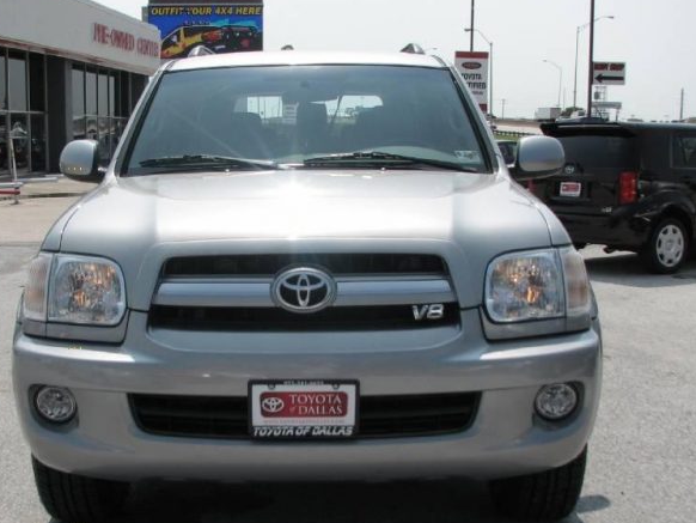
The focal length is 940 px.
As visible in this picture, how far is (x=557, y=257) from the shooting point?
3182 millimetres

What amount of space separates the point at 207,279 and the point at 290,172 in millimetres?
1028

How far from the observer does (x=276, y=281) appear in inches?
115

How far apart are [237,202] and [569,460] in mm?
1434

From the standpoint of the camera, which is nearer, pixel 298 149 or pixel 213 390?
pixel 213 390

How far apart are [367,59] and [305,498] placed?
7.30 feet

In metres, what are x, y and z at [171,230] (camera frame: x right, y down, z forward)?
(-0.58, -0.10, 3.06)

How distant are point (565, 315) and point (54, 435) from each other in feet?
5.62

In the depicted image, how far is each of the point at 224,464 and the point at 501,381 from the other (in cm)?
90

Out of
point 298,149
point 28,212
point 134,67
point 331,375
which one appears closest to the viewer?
point 331,375

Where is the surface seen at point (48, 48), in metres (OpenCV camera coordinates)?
(-9.60, -6.82, 29.84)

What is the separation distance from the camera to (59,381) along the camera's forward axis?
115 inches

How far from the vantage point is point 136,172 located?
4070 mm

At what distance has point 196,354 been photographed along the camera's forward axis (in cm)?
285

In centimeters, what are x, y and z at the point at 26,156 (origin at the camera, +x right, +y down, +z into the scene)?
(-1103, -362, 3185)

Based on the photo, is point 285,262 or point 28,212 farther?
point 28,212

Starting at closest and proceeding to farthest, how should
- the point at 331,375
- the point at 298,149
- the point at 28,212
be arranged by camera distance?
the point at 331,375
the point at 298,149
the point at 28,212

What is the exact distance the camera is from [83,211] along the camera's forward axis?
337cm

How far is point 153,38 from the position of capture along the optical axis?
4161 cm

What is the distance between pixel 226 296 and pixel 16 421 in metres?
2.53

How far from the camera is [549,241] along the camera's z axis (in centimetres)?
320

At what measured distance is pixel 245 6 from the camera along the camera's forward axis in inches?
2300

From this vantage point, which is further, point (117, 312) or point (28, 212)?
point (28, 212)
